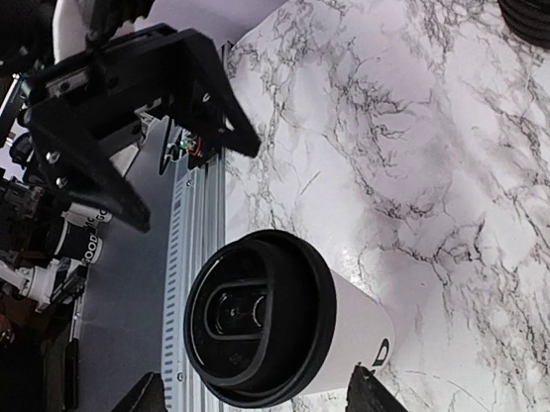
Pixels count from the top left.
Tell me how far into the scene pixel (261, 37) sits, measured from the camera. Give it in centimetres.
Roughly 55.2cm
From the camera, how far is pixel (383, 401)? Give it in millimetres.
Roughly 72mm
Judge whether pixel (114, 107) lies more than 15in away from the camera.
No
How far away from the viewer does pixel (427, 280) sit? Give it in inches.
Roughly 8.3in
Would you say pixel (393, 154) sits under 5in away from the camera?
No
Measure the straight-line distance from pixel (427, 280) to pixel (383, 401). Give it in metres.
Roughly 0.159m
